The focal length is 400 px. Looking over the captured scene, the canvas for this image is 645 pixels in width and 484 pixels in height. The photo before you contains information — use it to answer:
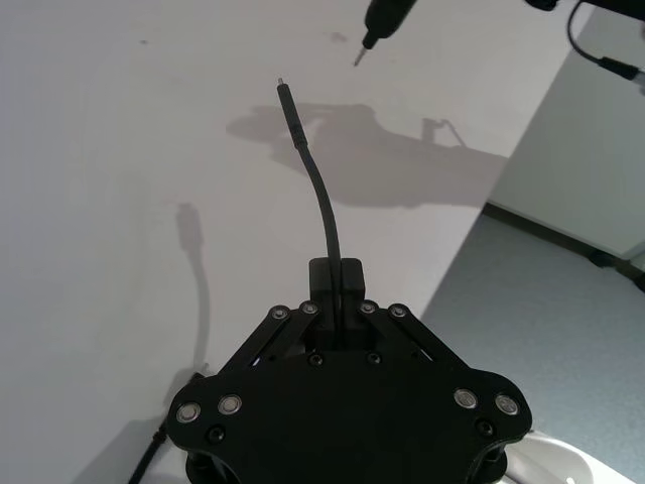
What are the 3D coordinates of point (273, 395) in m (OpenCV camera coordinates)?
(-0.013, 0.038, 0.101)

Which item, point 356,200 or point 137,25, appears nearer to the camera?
point 356,200

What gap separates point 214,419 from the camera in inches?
3.77

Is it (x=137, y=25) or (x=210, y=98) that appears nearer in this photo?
(x=210, y=98)

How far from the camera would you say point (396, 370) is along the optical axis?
0.108m

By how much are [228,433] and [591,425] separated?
1.221 m

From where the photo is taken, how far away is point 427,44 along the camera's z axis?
416mm

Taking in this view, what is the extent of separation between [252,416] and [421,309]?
17.8 centimetres

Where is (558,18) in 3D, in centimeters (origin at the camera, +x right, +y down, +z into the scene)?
(28.7, -27.8, 47.9)

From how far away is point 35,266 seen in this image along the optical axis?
0.240m

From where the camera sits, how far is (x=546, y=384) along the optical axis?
41.07 inches

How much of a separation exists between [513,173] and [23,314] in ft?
3.923

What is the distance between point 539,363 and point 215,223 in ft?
3.578

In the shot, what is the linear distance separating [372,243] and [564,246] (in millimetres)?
1256

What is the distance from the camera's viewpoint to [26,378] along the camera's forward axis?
0.208m

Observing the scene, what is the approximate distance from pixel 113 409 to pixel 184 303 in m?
0.067

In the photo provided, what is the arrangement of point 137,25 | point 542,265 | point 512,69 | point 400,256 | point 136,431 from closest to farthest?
point 136,431 < point 400,256 < point 137,25 < point 512,69 < point 542,265

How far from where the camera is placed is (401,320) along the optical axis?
0.470ft

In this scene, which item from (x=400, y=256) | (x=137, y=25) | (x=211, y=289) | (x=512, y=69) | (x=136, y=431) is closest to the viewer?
(x=136, y=431)

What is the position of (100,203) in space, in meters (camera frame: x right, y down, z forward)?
(-0.151, -0.029, 0.268)

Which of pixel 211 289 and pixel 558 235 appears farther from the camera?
pixel 558 235

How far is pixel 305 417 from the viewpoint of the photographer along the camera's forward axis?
96 millimetres

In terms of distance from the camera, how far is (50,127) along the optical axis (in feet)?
0.972
